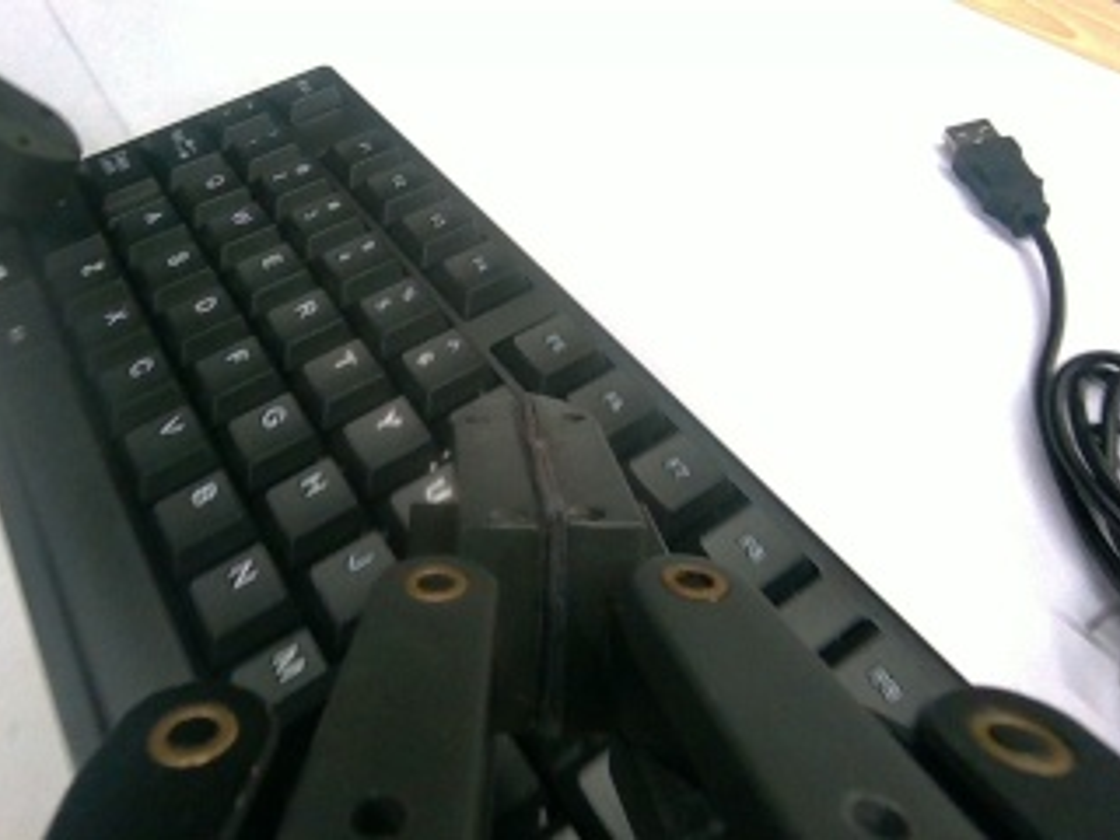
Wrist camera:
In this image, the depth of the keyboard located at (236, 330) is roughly 17 cm.
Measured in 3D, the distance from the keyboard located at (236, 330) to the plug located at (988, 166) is 21 cm.
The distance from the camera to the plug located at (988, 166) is 22 cm.
